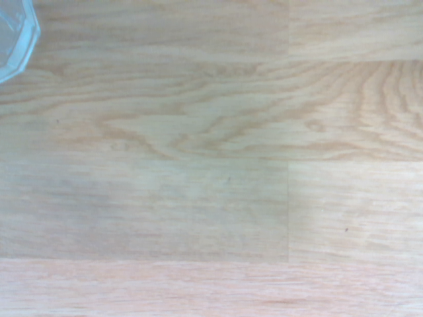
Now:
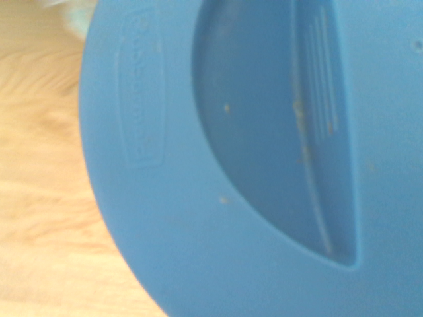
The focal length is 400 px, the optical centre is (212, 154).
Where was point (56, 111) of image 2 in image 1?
out of view
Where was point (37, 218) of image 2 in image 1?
[226, 102]
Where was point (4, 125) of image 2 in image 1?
out of view
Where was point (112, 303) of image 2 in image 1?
[385, 246]
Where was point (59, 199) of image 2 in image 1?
[261, 64]
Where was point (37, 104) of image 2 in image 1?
out of view
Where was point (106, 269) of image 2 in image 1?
[365, 185]
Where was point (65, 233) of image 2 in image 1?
[280, 126]
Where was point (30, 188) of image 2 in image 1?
[206, 49]
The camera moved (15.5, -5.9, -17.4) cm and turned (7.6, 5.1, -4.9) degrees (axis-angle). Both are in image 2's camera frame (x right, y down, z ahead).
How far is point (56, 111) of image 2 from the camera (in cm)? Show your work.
In image 1: out of view, so can't triangulate
Estimated depth ≈ 39.6 cm
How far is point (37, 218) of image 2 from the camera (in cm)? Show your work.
In image 1: (226, 102)
Lens distortion: small
Corrected for the turn = (226, 102) rotated by (-7.6, -5.1, 4.9) degrees = (192, 155)
Disparity in x = 192 - 37 = 155 px
Pixels from centre = 192 - 212 = -20 px
Depth = (focal length × move right - pixels from centre × move ahead) / disparity = (400 × 15.5 - (-20) × (-17.4)) / 155 = (6200 - 348) / 155 = 5852 / 155 = 37.8 cm
